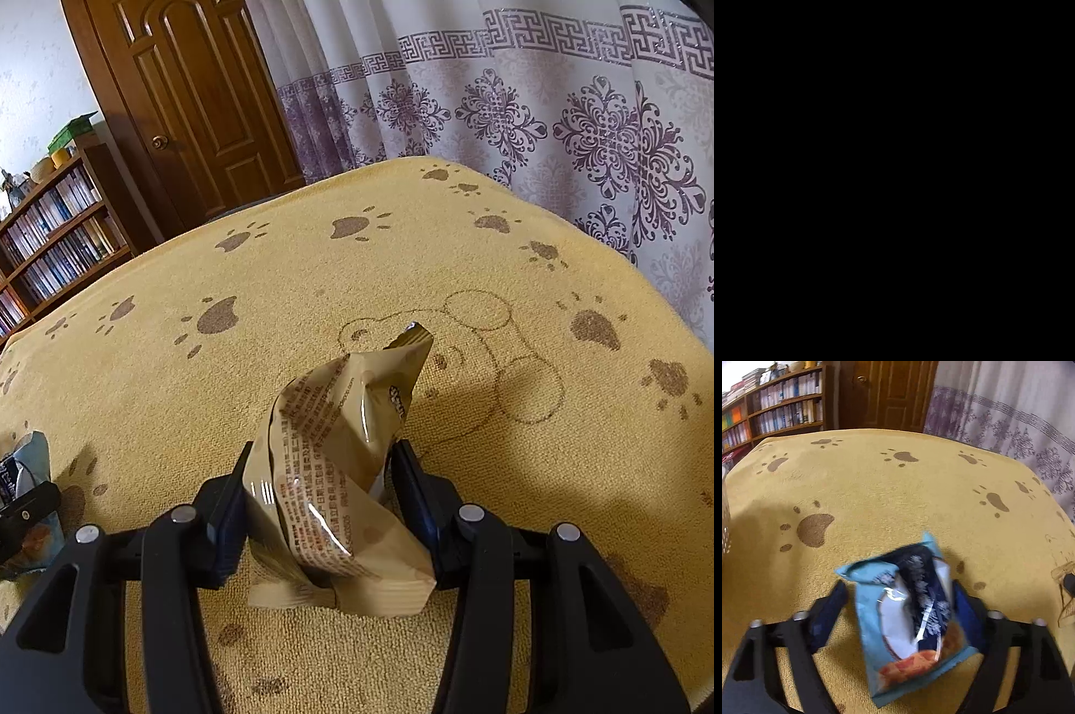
1. Which lies at the greater depth: the tan snack bag at (335,468) or pixel (257,107)? Reply in plain English.
Of the tan snack bag at (335,468) and pixel (257,107), the one sitting further away is pixel (257,107).
2. From where the camera stands, is pixel (395,370) or pixel (126,187) closer? Reply in plain English.
Looking at pixel (395,370) and pixel (126,187), the camera sits closer to pixel (395,370).
3. Estimate how far from the lens pixel (476,498) is. Measure in mm. Reply in plain English.
The distance from the camera to pixel (476,498) comes out to 115 mm.
4. Camera-wise, pixel (91,158) or pixel (249,293), which is closer? Reply in plain English.
Between pixel (91,158) and pixel (249,293), the one that comes first in depth is pixel (249,293).
5. Find the distance between pixel (439,600) and the camera. Measure in mm. Reply in plain English.
Looking through the camera, pixel (439,600) is about 91 mm away.
6. In three-dimensional space, how far apart are the tan snack bag at (335,468) and pixel (395,370)? Measure in mm. Reply in plain English.
A straight line from the tan snack bag at (335,468) to pixel (395,370) would be 37 mm long.
